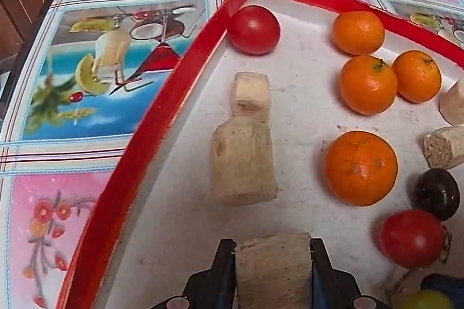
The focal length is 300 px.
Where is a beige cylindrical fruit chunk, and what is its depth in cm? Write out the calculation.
Position in the image: (242, 161)
Opposite edges: (212, 164), (272, 156)
Apparent size = √((272 − 212)² + (164 − 156)²) = 61 px
Actual size ≈ 2.7 cm
Distance from the camera = focal length × actual size ÷ apparent size = 300 × 2.7 ÷ 61 = 13.3 cm
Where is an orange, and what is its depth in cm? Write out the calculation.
Position in the image: (362, 165)
Opposite edges: (343, 201), (376, 135)
Apparent size = √((376 − 343)² + (201 − 135)²) = 74 px
Actual size ≈ 3.4 cm
Distance from the camera = focal length × actual size ÷ apparent size = 300 × 3.4 ÷ 74 = 13.8 cm
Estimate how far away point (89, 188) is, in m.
0.138
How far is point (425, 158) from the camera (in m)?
0.167
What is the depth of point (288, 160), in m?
0.156
